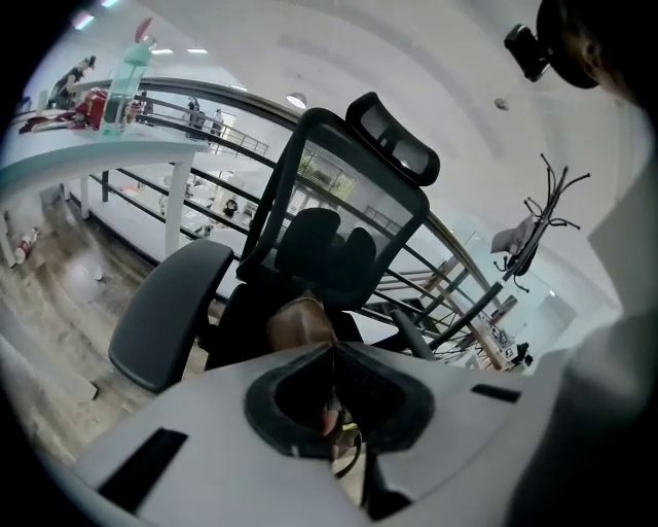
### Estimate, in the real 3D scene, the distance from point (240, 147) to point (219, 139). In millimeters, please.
Approx. 123 millimeters.

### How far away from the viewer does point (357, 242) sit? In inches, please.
Approx. 19.0 inches.

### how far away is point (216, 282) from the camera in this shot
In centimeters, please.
Approx. 19.0 centimeters.

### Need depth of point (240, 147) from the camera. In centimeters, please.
Approx. 51.6 centimeters.

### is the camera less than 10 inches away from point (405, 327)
No.

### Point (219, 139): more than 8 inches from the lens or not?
Yes.

